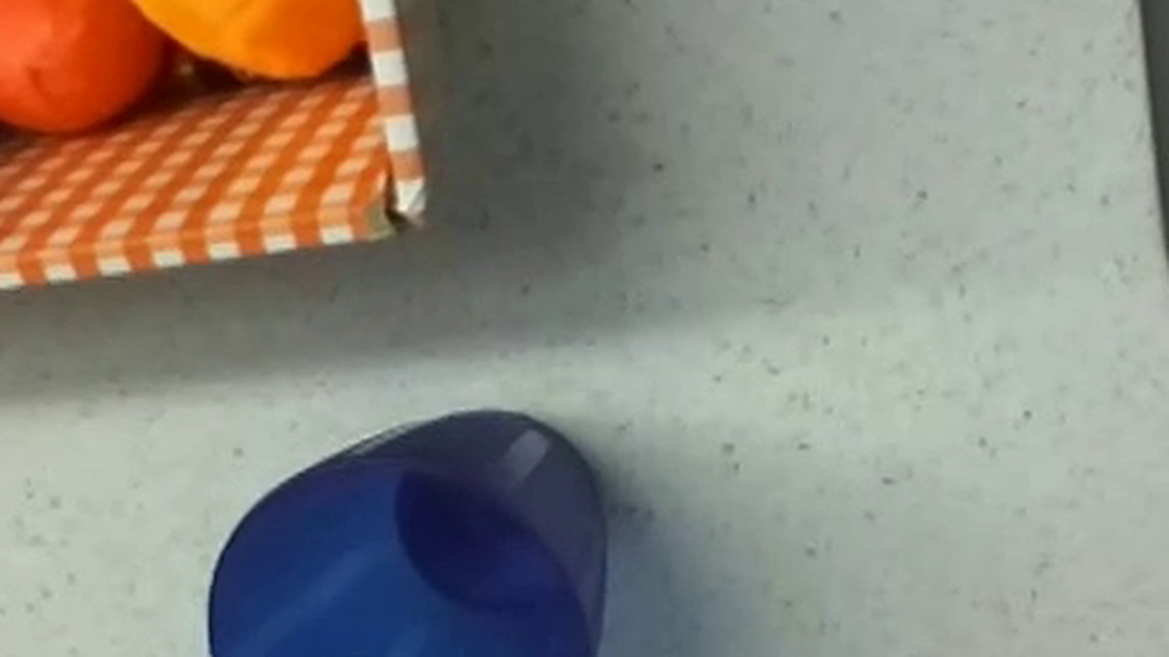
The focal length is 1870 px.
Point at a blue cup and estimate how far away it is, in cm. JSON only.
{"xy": [413, 561], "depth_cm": 42.7}
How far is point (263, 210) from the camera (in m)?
0.323
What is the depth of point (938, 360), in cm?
39.6
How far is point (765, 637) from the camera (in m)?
0.427
